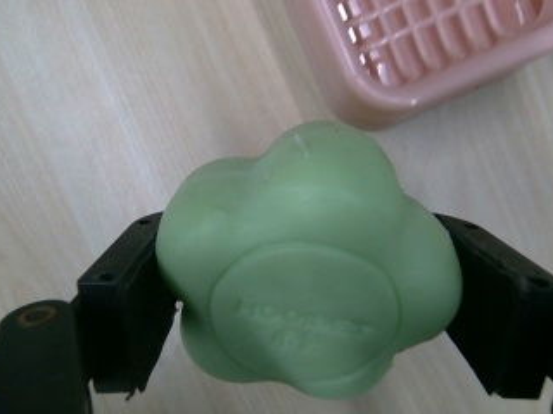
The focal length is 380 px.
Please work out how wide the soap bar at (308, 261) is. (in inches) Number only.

2

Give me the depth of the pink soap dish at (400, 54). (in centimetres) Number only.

13

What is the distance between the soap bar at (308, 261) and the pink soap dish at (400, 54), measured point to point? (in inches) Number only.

4

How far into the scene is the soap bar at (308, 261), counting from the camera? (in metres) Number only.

0.06

